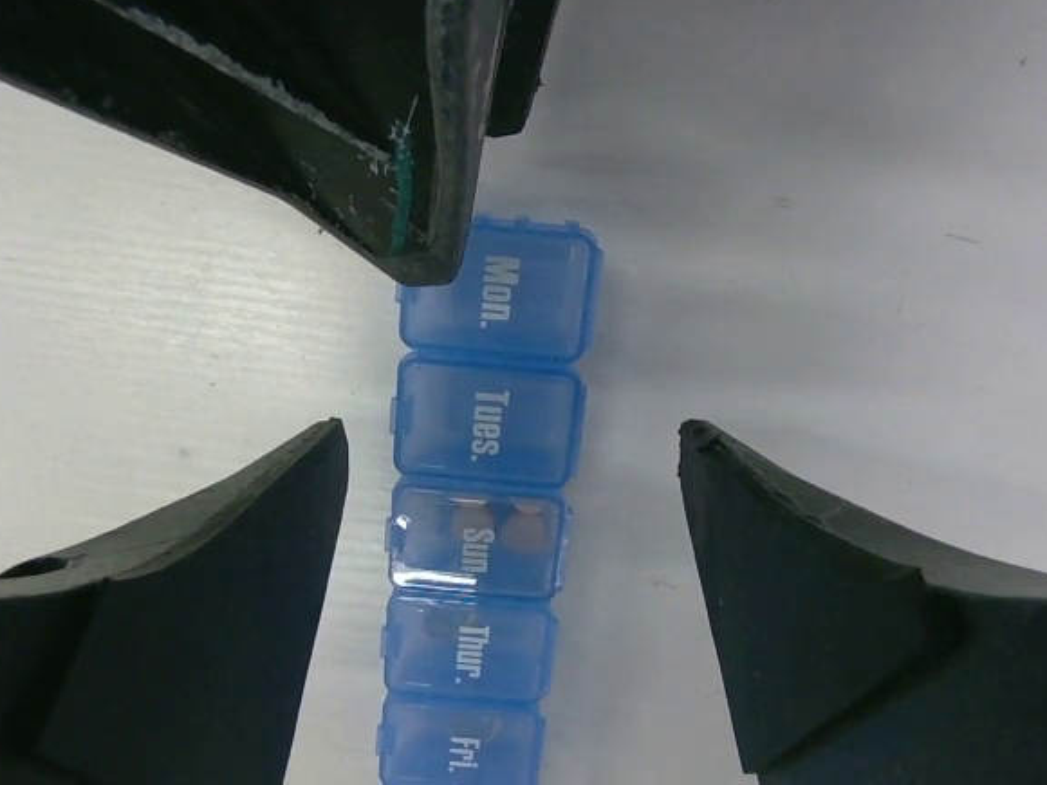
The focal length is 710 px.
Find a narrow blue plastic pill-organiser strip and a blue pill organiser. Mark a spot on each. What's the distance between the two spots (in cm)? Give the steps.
Narrow blue plastic pill-organiser strip: pixel (488, 410), depth ≈ 14.7 cm
Blue pill organiser: pixel (518, 298), depth ≈ 14.0 cm
Gap in the image plane ≈ 2.4 cm
Depth gap = 14.7 - 14.0 = 0.7 cm
Total distance = sqrt(gap in the image plane^2 + depth gap^2) = sqrt(2.4^2 + 0.7^2) = 2.5 cm
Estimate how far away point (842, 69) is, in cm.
15.1
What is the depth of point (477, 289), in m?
0.140
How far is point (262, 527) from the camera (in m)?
0.102
